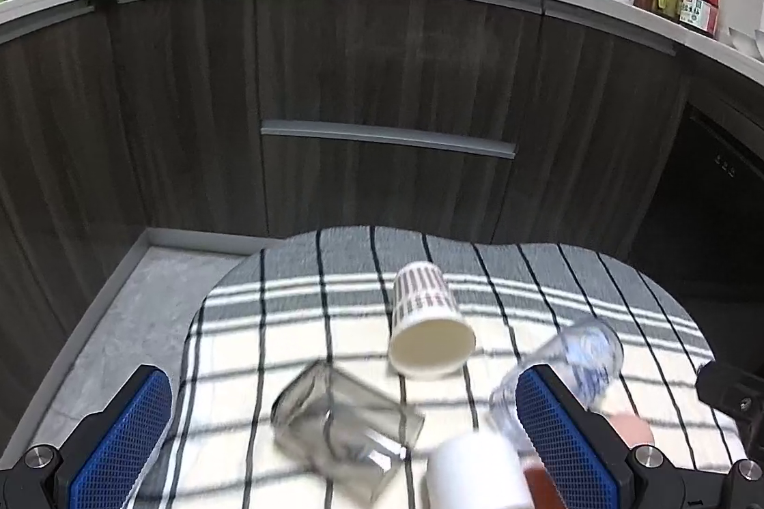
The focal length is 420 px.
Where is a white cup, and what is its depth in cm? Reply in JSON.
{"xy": [433, 339], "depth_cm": 33.6}
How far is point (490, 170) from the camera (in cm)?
94.4
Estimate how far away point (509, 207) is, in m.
0.997
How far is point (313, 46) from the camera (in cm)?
81.5
